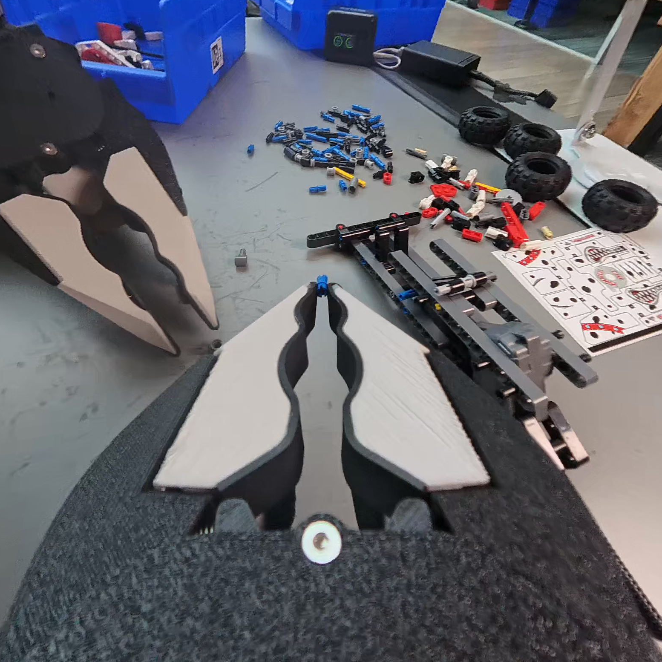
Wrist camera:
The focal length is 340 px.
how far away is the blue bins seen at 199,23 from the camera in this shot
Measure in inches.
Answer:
approx. 13.8 inches
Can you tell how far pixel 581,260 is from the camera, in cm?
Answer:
approx. 28.8 centimeters
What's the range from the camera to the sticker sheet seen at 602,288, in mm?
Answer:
approx. 271 millimeters
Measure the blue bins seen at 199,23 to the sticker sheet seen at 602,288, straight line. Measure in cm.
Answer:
approx. 46.5 centimeters
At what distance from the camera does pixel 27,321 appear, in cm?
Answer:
approx. 20.7 centimeters
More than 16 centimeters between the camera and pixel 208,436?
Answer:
no
